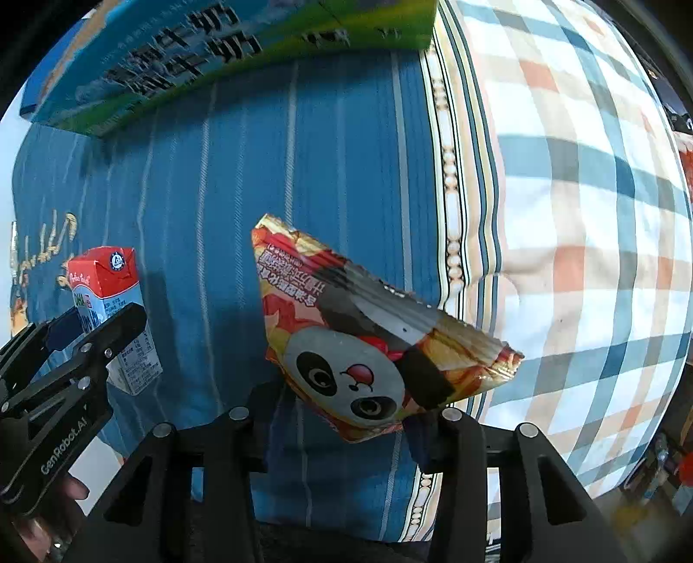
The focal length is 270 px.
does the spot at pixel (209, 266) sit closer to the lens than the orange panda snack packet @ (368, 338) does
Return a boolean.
false
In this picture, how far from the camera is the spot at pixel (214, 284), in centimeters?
15.0
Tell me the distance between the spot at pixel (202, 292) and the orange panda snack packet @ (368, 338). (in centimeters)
12.3
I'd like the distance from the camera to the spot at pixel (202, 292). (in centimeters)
15.2
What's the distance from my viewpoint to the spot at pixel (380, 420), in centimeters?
8.8
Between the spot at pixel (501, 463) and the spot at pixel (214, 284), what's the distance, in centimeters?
16.8
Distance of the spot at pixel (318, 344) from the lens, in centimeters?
8.0
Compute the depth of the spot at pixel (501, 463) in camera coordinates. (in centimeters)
6.4
